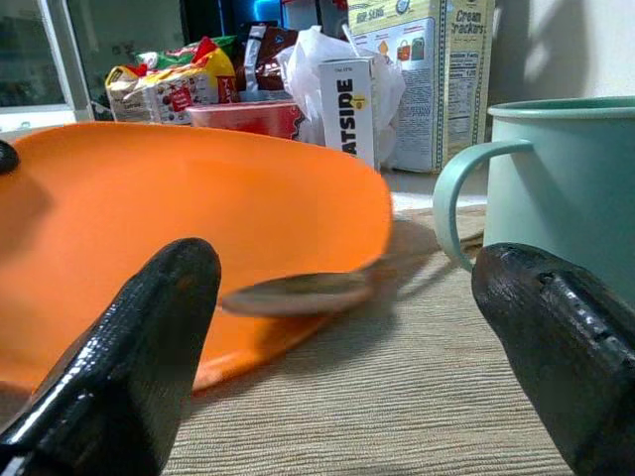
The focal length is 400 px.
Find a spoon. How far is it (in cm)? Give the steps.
Pixel: (298, 293)
Endpoints: (295, 276), (299, 315)
Apparent size = √((299 − 295)² + (315 − 276)²) = 39 px
Real size ≈ 1.5 cm
Depth = focal length × real size ÷ apparent size = 400 × 1.5 ÷ 39 = 15.4 cm
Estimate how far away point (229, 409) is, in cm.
12.2
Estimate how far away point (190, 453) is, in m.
0.11
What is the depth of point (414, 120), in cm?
39.3
